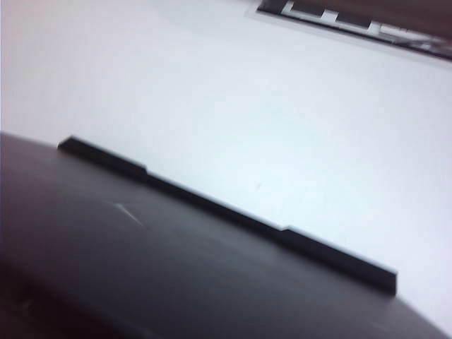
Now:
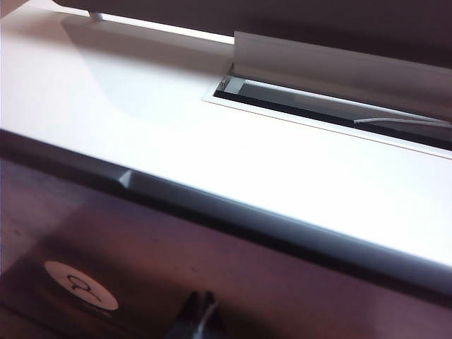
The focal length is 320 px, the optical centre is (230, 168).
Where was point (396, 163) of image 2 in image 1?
[424, 83]
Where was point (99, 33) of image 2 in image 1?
out of view
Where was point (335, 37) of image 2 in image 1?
out of view
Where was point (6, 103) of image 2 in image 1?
[56, 17]
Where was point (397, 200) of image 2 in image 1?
[423, 112]
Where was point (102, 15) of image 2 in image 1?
out of view
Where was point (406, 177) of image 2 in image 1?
[432, 95]
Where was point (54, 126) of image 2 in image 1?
[102, 38]
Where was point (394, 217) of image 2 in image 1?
[419, 125]
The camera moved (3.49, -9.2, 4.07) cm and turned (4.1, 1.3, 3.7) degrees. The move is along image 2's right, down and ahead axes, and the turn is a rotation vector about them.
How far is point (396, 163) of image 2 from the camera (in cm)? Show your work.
Same point in image 1: (424, 83)
Lens distortion: small
Without the rotation = (424, 83) rotated by (-4.1, -1.3, -3.7) degrees = (406, 96)
Shift in y = 96 - 163 = -67 px
Pixels from centre = 96 - 168 = -72 px
Depth = (focal length * move down - pixels from centre * move ahead) / shift = (320 * (-9.2) - (-72) * 4.07) / (-67) = (-2944 - (-293.04)) / (-67) = -2650.96 / (-67) = 39.6 cm
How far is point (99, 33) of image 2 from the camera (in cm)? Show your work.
Same point in image 1: out of view, so can't triangulate
Estimated depth: about 62.9 cm
